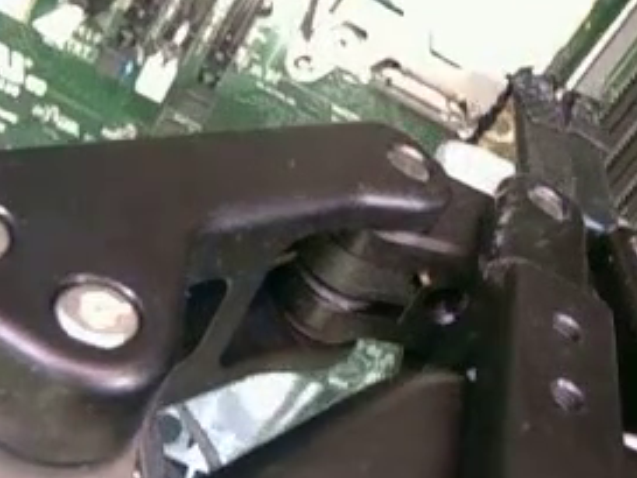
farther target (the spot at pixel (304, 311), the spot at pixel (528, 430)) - the spot at pixel (304, 311)
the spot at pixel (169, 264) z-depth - 8.1 cm
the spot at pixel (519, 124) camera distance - 14.7 cm
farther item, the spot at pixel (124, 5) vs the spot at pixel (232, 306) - the spot at pixel (124, 5)
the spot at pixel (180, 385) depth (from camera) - 9.6 cm
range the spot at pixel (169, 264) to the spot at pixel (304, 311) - 3.1 cm
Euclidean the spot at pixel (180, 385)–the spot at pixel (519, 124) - 7.5 cm
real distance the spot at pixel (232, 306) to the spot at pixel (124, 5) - 14.6 cm
